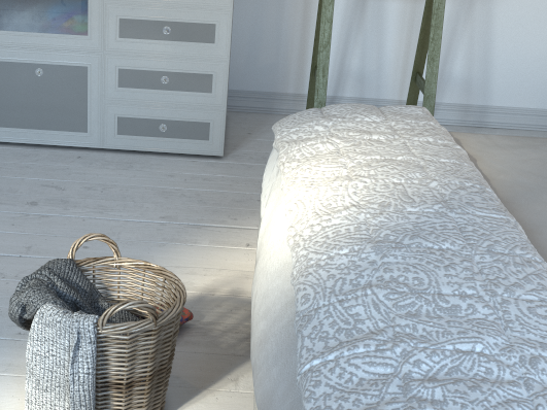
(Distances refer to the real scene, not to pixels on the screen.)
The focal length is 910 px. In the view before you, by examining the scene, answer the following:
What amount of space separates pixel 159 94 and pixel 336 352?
244 centimetres

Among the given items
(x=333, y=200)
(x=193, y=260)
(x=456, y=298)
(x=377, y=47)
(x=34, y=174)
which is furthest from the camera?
(x=377, y=47)

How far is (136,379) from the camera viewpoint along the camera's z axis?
1824 mm

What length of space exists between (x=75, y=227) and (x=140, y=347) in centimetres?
115

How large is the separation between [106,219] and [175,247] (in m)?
0.30

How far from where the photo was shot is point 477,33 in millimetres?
4175

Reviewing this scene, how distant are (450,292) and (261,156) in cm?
240

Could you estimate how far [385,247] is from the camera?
1411 millimetres

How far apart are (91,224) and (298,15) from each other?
168 centimetres

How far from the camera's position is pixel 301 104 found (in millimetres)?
4243

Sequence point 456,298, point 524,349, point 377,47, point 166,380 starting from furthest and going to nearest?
1. point 377,47
2. point 166,380
3. point 456,298
4. point 524,349

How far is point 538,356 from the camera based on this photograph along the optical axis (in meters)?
1.15

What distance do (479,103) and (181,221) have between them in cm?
189

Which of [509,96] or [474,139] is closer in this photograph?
[474,139]

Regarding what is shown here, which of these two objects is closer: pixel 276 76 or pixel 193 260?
pixel 193 260

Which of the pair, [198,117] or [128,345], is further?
[198,117]

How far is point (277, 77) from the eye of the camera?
13.9 ft

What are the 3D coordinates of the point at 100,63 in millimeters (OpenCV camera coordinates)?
(-656, -537, 3422)

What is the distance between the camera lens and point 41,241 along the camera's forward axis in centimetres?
274

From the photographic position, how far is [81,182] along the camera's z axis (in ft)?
10.6

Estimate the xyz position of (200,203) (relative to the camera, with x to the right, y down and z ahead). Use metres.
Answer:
(-0.25, -0.01, 3.13)

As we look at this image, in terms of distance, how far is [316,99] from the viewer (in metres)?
3.63

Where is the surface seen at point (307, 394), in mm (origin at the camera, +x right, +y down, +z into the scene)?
(41, 229, 1114)
